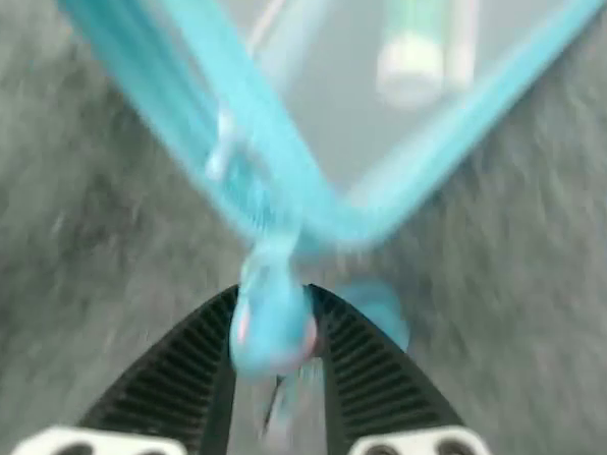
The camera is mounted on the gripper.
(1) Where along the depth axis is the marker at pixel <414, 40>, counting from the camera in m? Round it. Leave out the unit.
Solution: 0.20
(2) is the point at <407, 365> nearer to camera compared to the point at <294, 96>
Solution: yes
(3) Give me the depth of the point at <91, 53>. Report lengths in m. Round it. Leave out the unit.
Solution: 0.19
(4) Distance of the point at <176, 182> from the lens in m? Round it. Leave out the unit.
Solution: 0.19
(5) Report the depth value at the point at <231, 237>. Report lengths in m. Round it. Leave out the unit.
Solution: 0.19
